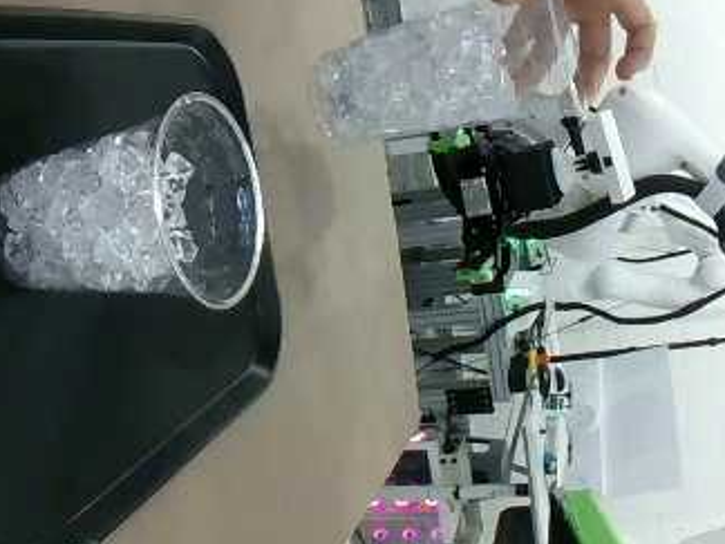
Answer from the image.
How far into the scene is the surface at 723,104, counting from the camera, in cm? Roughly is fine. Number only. 359
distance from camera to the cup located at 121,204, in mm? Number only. 318
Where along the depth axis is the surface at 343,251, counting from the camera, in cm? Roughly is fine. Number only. 80
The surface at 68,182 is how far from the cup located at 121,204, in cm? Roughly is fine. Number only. 3
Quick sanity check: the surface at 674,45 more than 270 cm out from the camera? Yes
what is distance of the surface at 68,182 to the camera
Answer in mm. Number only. 327
